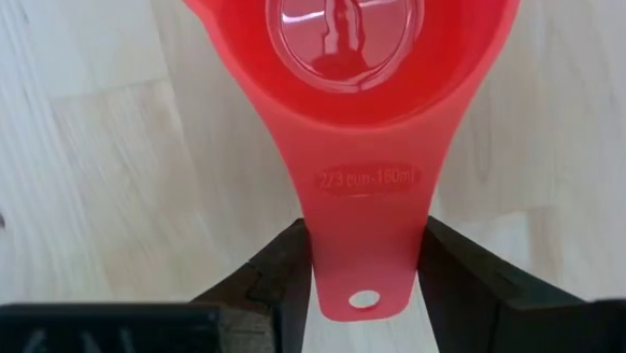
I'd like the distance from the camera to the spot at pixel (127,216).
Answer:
Approx. 5.5 in
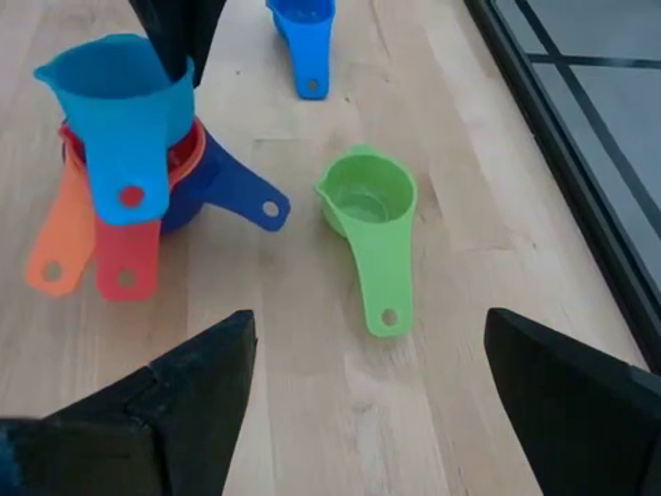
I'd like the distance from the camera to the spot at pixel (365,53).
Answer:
Approx. 17.3 in
